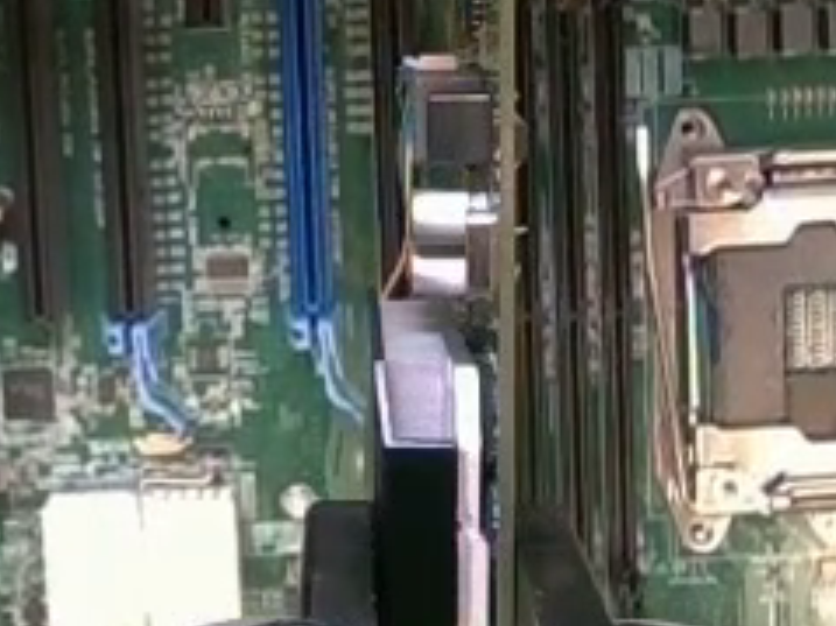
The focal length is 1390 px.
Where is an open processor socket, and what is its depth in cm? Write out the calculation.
Location: (813, 323)
Endpoints: (815, 148), (825, 508)
Size in the image = √((825 − 815)² + (508 − 148)²) = 360 px
Actual size ≈ 8.3 cm
Depth = focal length × actual size ÷ size in the image = 1390 × 8.3 ÷ 360 = 32.0 cm
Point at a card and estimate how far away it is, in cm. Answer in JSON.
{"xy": [428, 599], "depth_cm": 13.6}
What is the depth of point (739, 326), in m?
0.31
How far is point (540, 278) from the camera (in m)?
0.31
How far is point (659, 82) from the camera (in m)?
0.31
